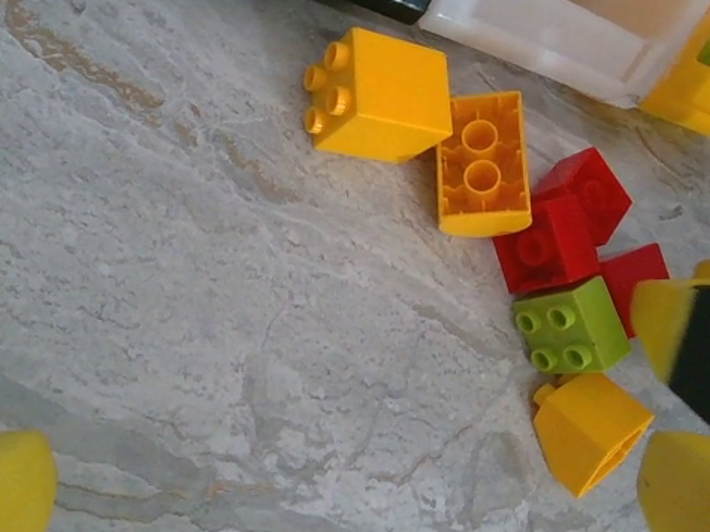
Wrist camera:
Query: If detections are sorted by top-left-origin y in ascending order, which comes first, the green brick at (574,333) or the orange lego at (482,162)?
Result: The orange lego.
Query: If the orange lego at (482,162) were slid straight up to the top edge of the photo, would it still be in the left half?
Result: No.
Query: Rotating the picture 90 degrees counterclockwise, which would sit farther left, the green brick at (574,333) or the orange lego at (482,162)?
Result: The orange lego.
